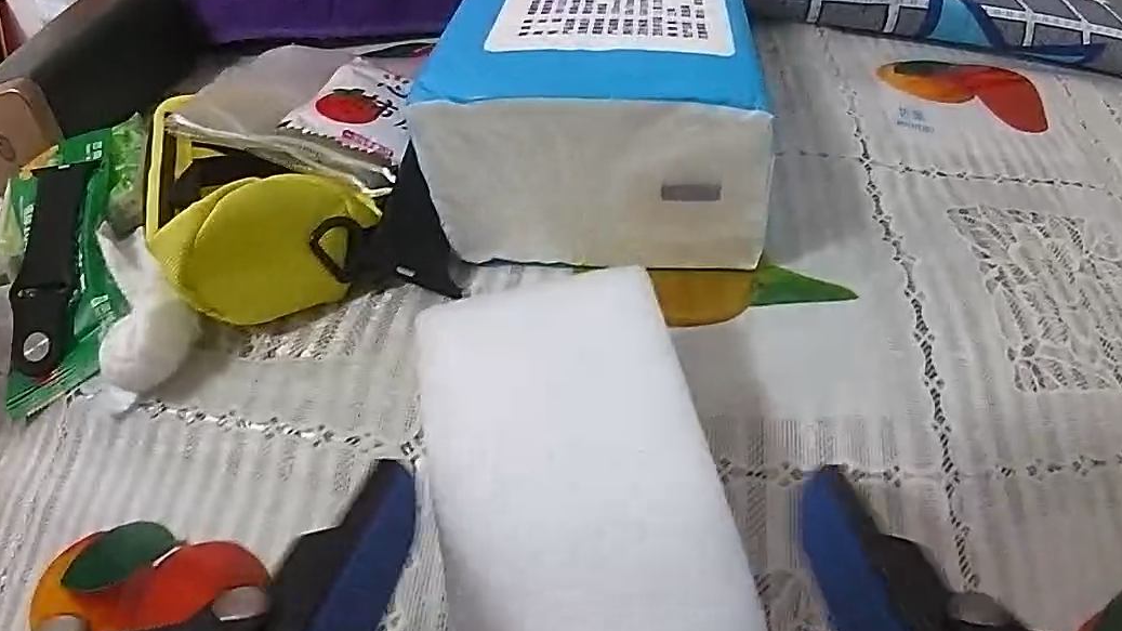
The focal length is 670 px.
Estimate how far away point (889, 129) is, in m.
0.230
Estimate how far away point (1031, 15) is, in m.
0.266
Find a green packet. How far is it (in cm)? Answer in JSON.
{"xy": [117, 152], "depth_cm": 20.9}
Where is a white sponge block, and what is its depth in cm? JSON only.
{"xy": [597, 573], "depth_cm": 10.5}
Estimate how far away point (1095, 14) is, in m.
0.274
